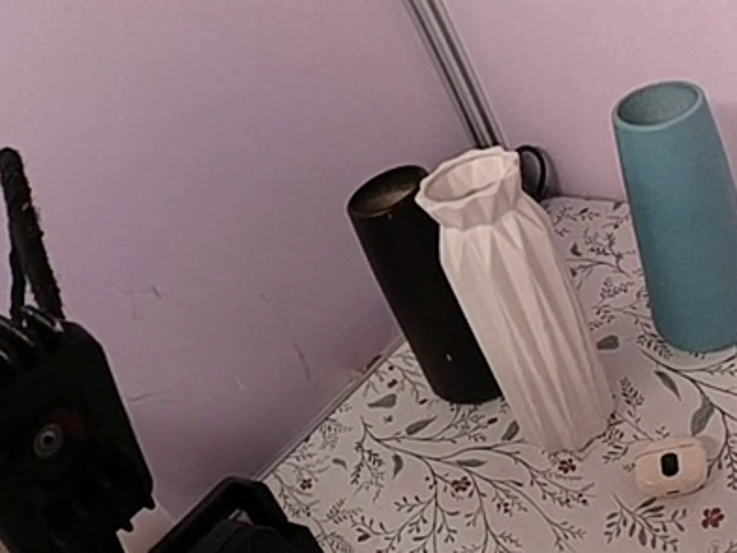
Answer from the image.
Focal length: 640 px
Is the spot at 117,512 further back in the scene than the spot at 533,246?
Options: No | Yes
No
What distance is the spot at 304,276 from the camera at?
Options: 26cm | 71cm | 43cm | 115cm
71cm
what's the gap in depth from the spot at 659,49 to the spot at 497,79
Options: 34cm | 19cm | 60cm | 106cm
19cm
